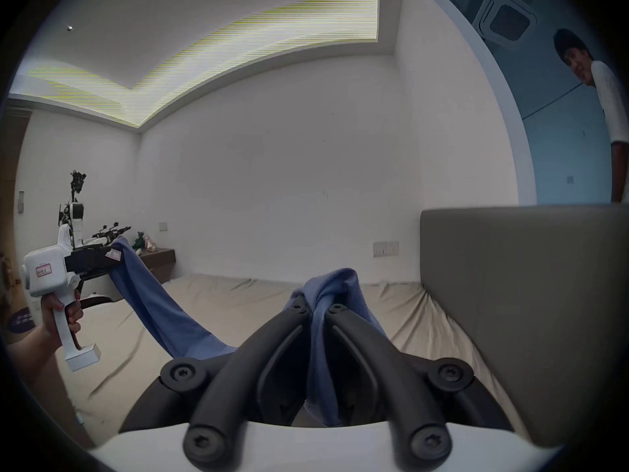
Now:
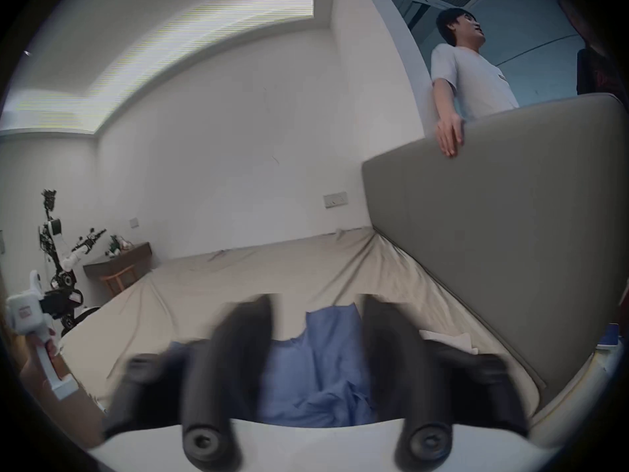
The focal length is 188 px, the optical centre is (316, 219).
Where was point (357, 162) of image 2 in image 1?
[417, 210]
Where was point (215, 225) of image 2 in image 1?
[247, 251]
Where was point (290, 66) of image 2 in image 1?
[351, 90]
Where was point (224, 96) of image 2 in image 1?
[276, 113]
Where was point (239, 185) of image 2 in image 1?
[280, 213]
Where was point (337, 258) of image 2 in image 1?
[381, 324]
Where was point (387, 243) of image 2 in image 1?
[439, 310]
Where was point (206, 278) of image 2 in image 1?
[225, 312]
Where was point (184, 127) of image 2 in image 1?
[230, 140]
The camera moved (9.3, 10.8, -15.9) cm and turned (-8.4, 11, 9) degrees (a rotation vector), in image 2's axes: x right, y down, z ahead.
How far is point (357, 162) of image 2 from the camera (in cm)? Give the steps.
Same point in image 1: (417, 210)
Lens distortion: too large to triangulate
Estimated depth ≈ 142.9 cm
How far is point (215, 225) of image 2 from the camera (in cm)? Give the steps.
Same point in image 1: (247, 251)
Lens distortion: too large to triangulate
Estimated depth ≈ 151.6 cm
